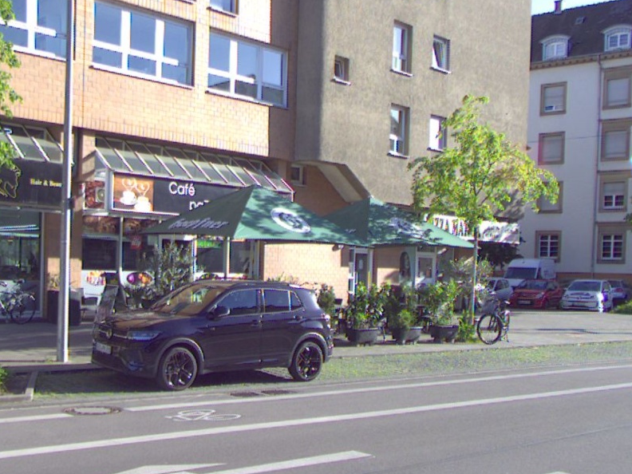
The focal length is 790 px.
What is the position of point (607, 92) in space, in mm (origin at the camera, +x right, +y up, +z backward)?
(18016, 8729, -55018)

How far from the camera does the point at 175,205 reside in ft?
67.5

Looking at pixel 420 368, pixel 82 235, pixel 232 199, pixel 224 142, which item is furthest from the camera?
pixel 82 235

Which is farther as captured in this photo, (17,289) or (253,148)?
(253,148)

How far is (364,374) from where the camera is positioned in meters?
13.9

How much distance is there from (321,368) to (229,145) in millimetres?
10324

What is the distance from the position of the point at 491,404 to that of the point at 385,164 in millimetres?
17106

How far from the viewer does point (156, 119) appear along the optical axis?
20773 mm

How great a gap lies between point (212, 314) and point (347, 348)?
219 inches

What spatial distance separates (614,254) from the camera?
54.4m

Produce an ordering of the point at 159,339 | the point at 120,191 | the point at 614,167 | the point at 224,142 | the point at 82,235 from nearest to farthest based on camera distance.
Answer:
the point at 159,339 → the point at 120,191 → the point at 224,142 → the point at 82,235 → the point at 614,167

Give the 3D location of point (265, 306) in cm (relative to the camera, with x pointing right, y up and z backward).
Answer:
(-91, -117, -1391)

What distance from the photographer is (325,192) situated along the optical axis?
1067 inches

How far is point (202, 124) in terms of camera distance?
22.0 m

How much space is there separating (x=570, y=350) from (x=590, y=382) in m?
5.99

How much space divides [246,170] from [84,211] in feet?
17.9

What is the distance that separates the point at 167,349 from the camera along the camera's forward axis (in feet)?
37.1

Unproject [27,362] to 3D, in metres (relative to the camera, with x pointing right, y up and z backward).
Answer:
(-4.62, -1.94, -12.12)

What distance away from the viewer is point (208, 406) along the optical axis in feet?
32.4

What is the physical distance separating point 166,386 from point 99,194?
33.3 ft

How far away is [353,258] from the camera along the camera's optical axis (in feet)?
93.6

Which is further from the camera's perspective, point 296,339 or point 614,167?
point 614,167

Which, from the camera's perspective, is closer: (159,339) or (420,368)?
(159,339)
